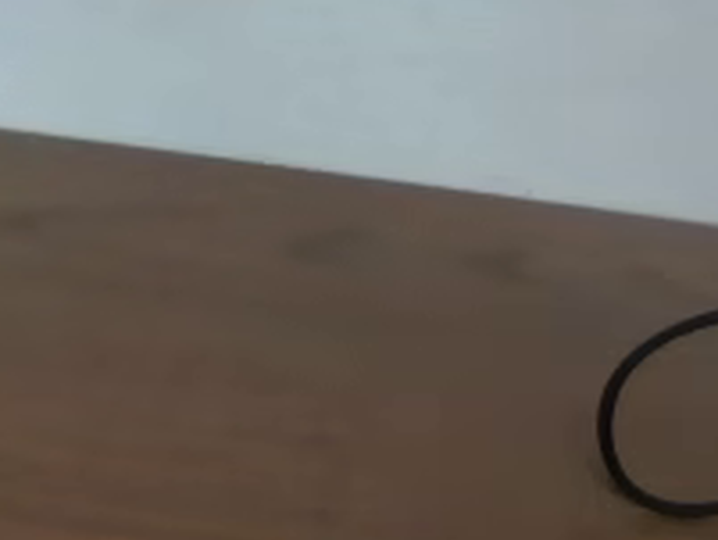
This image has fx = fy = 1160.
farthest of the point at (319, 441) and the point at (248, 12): The point at (248, 12)
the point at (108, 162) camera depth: 23.2 in
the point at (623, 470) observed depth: 16.6 in
